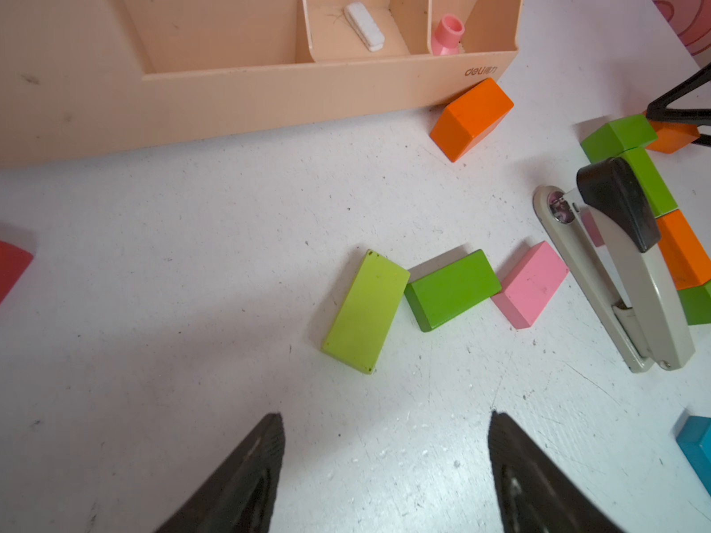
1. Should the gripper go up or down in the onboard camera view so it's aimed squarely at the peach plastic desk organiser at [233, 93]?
up
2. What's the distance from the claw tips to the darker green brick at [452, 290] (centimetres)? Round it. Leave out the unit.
10
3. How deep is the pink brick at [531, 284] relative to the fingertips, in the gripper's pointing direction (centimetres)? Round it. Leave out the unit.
11
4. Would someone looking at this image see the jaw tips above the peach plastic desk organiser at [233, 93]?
no
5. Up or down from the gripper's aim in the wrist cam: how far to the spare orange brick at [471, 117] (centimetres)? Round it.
up: 8
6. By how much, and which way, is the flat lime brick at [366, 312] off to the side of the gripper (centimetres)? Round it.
left: 1
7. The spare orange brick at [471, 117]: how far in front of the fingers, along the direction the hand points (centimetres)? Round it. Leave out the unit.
17
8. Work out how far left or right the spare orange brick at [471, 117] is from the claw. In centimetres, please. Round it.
right: 6
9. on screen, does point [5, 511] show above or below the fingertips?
below
